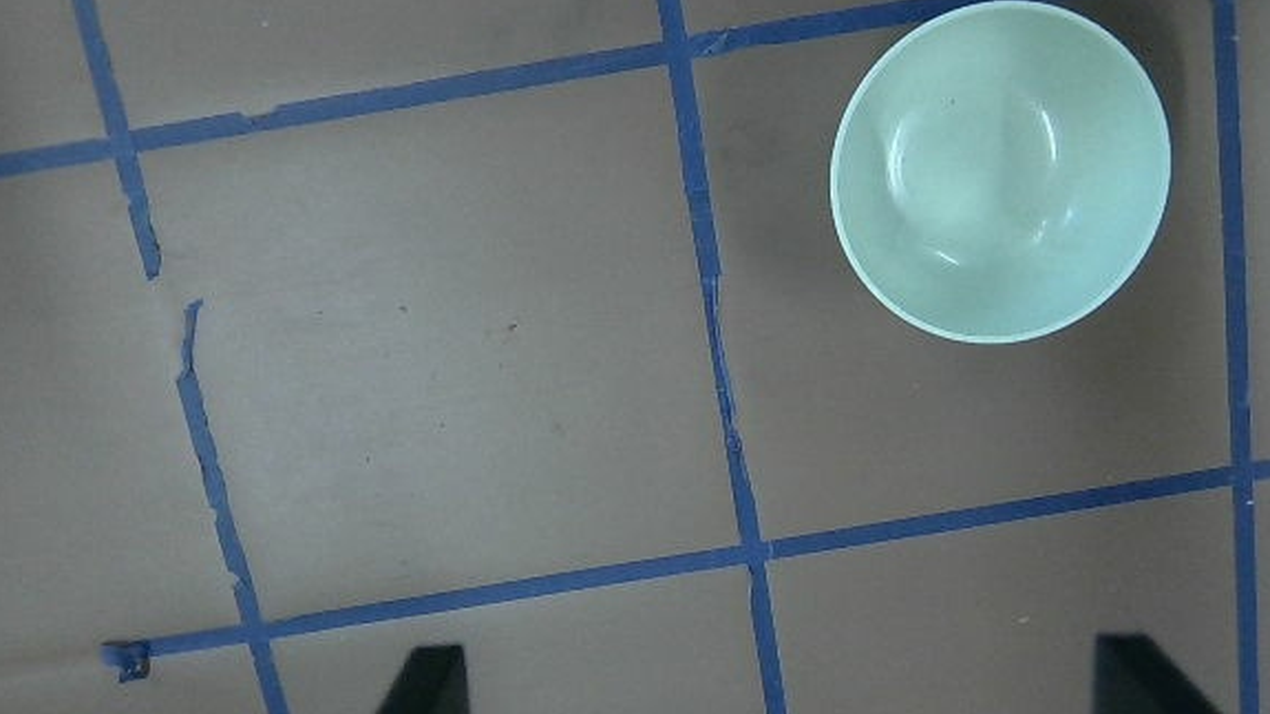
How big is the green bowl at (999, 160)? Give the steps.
True span ≈ 13.6 cm
Edge pixels: (1000, 3), (1000, 341)
Span in the image = 341 − 3 = 338 px
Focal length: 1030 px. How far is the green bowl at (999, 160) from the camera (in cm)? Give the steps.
Distance = focal length × true span / span in the image = 1030 × 13.6 / 338 = 41.4 cm
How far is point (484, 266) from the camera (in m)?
0.465
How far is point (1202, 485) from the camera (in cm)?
49.7
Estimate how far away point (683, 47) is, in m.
0.446
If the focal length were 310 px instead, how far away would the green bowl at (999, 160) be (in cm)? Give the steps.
Distance = focal length × true span / span in the image = 310 × 13.6 / 338 = 12.5 cm
